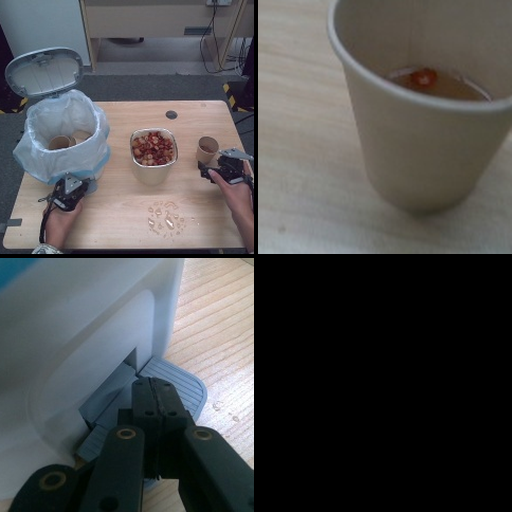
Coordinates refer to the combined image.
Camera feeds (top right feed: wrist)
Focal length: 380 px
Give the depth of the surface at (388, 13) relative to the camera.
Around 15.1cm.
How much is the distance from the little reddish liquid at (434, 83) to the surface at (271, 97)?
Around 9.2cm.
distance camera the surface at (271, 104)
Around 20.2cm.
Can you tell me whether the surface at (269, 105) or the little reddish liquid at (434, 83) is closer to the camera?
The little reddish liquid at (434, 83).
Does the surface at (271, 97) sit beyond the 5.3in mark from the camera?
Yes.
